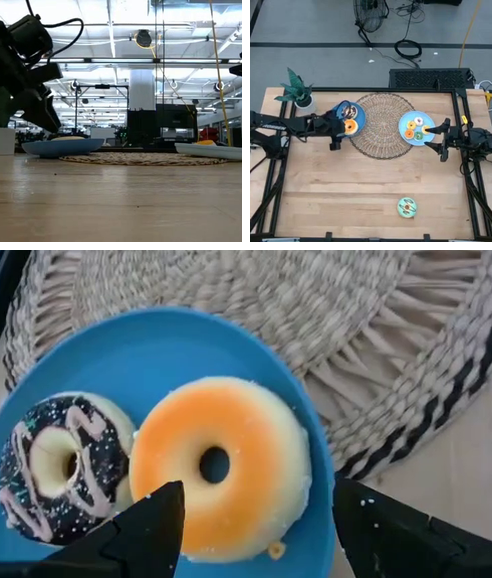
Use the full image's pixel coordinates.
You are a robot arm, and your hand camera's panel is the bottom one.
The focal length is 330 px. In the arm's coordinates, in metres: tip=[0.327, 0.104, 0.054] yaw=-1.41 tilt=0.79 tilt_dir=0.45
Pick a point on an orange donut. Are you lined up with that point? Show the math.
Orange donut: at (219, 467)
Spot straight below the gripper: (265, 497)
Error right in the image ≈ -0.022 m
Error up in the image ≈ 0.017 m
Image right, in the arm's axes = (cos(yaw), sin(yaw)) = (cos(-1.41), sin(-1.41)) = (0.160, -0.987)
Image up, in the arm's axes = (-sin(yaw), cos(yaw)) = (0.987, 0.160)
Move = error right × image right + error up × image up = -0.022 × (0.160, -0.987) + 0.017 × (0.987, 0.160) = (0.013, 0.024) m
New position = tip + move = (0.327, 0.104) + (0.013, 0.024) = (0.340, 0.128) m
Length of the move = √(0.013² + 0.024²) = 0.027 m
Lined up (within 0.02 m)? 0.027 ≥ 0.02, so no
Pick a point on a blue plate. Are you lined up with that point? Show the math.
Blue plate: at (153, 346)
Spot straight below the gripper: (265, 497)
Error right in the image ≈ -0.059 m
Error up in the image ≈ 0.090 m
Image right, in the arm's axes = (cos(yaw), sin(yaw)) = (cos(-1.41), sin(-1.41)) = (0.160, -0.987)
Image up, in the arm's axes = (-sin(yaw), cos(yaw)) = (0.987, 0.160)
Move = error right × image right + error up × image up = -0.059 × (0.160, -0.987) + 0.090 × (0.987, 0.160) = (0.079, 0.073) m
New position = tip + move = (0.327, 0.104) + (0.079, 0.073) = (0.406, 0.177) m
Length of the move = √(0.079² + 0.073²) = 0.108 m
Lined up (within 0.02 m)? 0.108 ≥ 0.02, so no
